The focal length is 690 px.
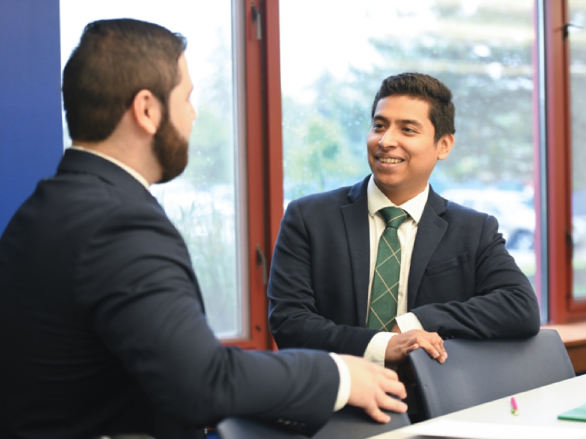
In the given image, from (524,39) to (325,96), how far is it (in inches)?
59.2

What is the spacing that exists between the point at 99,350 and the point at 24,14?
2.04 m

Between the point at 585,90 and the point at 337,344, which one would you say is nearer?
the point at 337,344

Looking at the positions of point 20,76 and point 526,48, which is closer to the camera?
point 20,76

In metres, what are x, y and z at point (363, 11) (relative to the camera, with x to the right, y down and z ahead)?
(0.40, -1.17, 3.86)

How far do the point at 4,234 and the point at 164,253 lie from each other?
0.40 metres

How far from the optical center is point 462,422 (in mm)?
1452

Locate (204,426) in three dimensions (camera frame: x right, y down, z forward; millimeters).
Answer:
(-149, 348, 1153)

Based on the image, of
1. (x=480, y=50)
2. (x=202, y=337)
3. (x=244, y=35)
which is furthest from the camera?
(x=480, y=50)

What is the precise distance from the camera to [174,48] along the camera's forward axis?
137cm

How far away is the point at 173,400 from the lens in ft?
3.57

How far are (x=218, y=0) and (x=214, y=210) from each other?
107cm

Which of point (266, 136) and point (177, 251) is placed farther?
point (266, 136)

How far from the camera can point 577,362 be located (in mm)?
3880

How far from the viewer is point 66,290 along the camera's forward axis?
1.15 metres

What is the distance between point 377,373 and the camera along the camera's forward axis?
1338 millimetres

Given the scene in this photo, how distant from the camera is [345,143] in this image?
12.5ft

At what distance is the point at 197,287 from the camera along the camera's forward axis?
1294 mm

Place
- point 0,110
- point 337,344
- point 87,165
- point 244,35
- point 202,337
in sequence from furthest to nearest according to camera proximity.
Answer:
point 244,35 > point 0,110 > point 337,344 > point 87,165 > point 202,337

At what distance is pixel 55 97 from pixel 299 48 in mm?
1382

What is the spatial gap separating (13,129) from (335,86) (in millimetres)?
1745

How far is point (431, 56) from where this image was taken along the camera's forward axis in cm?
408

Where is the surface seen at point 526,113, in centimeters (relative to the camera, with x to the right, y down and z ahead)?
(150, -68, 441)
